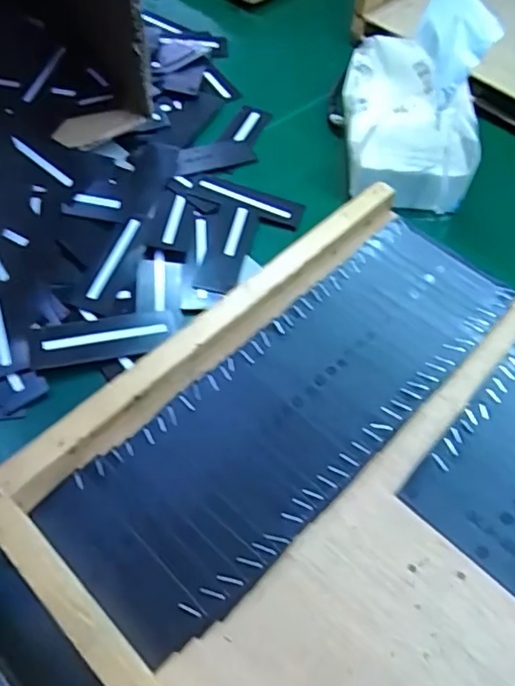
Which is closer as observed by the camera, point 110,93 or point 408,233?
point 408,233

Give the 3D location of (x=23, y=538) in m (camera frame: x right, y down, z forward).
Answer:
(-0.100, 0.083, 0.244)

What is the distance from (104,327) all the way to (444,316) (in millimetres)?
214

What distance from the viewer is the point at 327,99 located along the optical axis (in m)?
0.551

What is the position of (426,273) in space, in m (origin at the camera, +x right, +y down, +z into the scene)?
(0.104, -0.043, 0.349)

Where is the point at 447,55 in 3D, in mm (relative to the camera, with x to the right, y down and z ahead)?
(134, -202, 398)

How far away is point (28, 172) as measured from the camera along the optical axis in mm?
427

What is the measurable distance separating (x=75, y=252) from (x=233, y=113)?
21.8 centimetres

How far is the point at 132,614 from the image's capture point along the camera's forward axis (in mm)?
240

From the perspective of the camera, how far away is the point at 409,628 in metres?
0.243

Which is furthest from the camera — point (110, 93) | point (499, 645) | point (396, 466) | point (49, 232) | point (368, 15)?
point (368, 15)

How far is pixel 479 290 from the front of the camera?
0.344 metres

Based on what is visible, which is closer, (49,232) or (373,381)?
(373,381)

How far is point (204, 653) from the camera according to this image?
236 millimetres

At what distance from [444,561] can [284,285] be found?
0.167 metres

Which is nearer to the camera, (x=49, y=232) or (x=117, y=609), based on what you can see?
(x=117, y=609)

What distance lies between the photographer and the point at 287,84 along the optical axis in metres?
0.581

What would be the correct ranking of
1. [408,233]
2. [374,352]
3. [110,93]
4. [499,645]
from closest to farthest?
[499,645], [374,352], [408,233], [110,93]

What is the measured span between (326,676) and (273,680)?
0.022 m

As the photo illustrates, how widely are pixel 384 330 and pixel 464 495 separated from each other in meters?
0.100

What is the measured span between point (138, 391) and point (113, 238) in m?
0.172

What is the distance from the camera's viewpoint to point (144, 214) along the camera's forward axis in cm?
43.5

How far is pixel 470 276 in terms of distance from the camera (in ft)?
1.148
